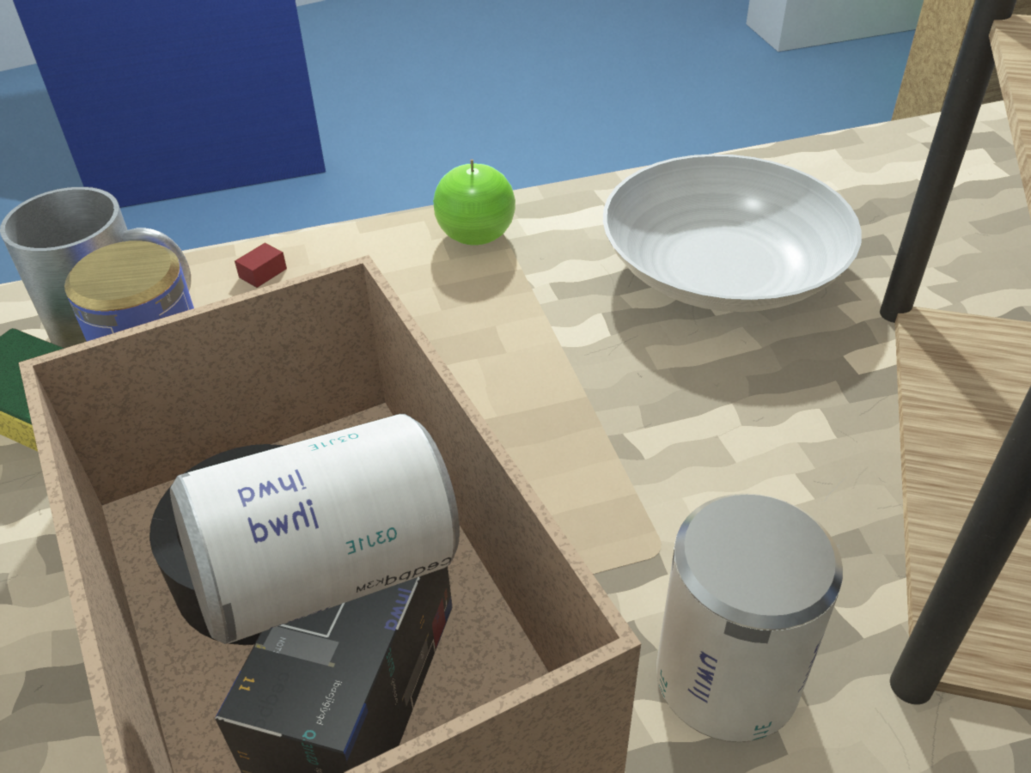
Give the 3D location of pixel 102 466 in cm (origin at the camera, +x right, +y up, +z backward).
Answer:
(-24.7, -4.8, -57.7)

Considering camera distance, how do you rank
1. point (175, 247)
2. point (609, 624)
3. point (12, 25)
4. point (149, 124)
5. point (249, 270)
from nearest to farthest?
1. point (609, 624)
2. point (175, 247)
3. point (249, 270)
4. point (149, 124)
5. point (12, 25)

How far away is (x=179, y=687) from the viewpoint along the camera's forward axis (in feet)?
1.658

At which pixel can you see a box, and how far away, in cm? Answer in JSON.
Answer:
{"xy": [336, 681], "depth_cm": 42.2}

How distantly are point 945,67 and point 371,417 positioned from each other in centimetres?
193.1

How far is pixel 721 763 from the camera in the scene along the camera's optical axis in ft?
1.554

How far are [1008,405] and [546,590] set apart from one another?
1.192 feet

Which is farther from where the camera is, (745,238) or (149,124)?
(149,124)

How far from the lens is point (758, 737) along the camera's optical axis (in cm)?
47.5

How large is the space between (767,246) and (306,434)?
394mm

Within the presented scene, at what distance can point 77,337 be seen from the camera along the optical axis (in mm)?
675

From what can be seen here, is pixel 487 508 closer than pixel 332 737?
No

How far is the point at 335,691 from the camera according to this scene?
41.9 centimetres

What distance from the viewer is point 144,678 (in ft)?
1.627

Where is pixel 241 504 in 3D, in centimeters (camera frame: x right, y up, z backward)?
(-11.0, -4.8, -38.9)

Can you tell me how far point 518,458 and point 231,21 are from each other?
170.2 centimetres

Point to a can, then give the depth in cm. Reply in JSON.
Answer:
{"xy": [745, 614], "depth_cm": 40.8}

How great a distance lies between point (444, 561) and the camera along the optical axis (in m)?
0.433

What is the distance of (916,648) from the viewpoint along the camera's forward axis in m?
0.469
